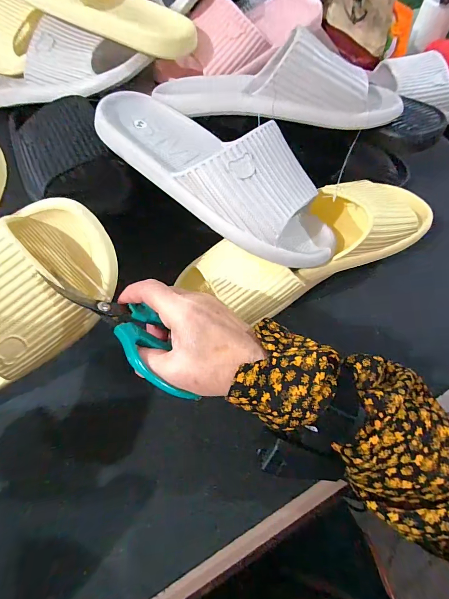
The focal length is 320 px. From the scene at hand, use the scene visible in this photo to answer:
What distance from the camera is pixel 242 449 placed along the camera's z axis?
296 mm

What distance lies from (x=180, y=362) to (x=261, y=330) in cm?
6.8

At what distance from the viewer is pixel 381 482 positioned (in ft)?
0.811

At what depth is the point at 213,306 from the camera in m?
0.243

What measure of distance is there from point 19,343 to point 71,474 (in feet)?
0.462

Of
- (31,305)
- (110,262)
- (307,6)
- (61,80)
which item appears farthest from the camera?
(307,6)

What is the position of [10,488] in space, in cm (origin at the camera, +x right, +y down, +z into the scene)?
(-18.8, 16.6, 28.1)

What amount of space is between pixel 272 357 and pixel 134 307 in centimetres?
12.1

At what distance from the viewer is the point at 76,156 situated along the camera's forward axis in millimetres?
347

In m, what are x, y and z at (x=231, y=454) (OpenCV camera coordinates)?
(0.006, 0.143, 0.295)

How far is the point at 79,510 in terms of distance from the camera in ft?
0.920

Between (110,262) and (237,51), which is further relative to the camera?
(237,51)

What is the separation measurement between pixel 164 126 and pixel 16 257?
0.210m

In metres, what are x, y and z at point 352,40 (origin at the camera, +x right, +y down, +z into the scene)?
(0.254, -0.514, 0.634)

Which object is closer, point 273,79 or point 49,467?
point 49,467

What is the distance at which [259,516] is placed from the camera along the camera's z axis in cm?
27.2

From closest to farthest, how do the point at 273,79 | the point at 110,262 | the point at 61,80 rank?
the point at 110,262, the point at 273,79, the point at 61,80

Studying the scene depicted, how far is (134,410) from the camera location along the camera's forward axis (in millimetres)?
316

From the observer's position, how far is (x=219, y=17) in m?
0.401

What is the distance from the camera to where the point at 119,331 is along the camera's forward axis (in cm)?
24.4

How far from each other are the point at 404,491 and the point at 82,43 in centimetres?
56.2

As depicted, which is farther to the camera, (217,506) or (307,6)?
(307,6)

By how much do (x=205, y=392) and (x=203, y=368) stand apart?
0.018m
